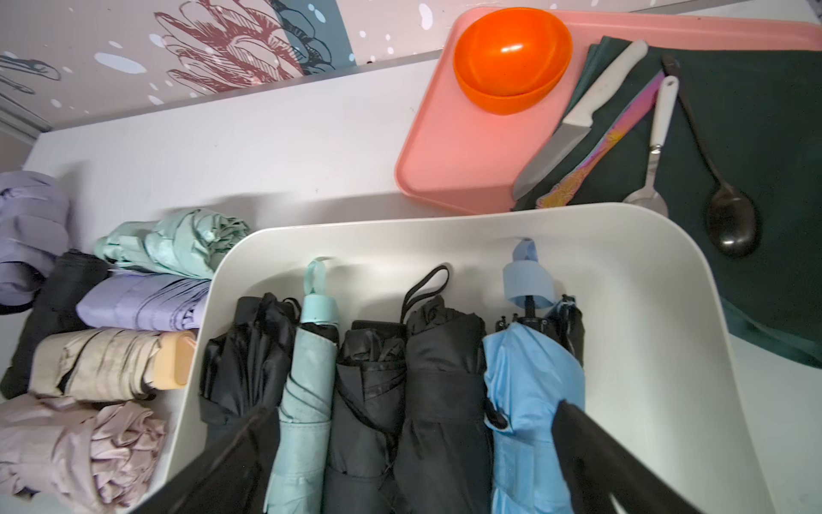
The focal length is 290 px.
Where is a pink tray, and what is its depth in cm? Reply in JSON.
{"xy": [466, 152], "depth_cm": 32.6}
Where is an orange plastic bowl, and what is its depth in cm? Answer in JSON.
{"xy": [512, 52], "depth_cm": 31.1}
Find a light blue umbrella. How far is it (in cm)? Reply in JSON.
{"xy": [295, 482], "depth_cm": 19.1}
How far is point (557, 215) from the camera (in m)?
0.212
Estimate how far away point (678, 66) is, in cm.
29.6
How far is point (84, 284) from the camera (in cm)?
33.8
